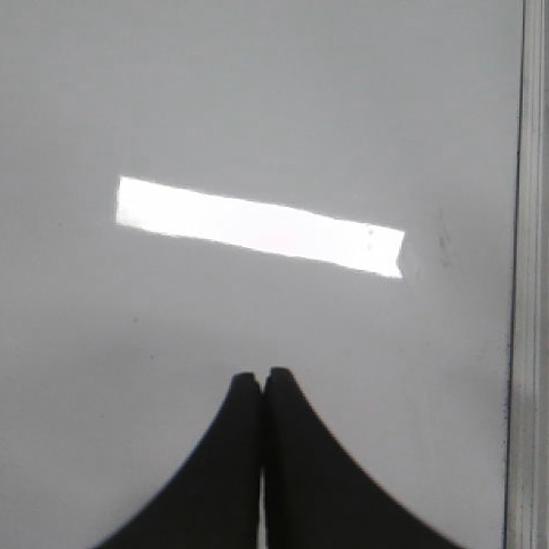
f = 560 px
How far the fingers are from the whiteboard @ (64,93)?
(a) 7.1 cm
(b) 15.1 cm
(b)
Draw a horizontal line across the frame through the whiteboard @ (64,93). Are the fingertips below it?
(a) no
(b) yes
(b)
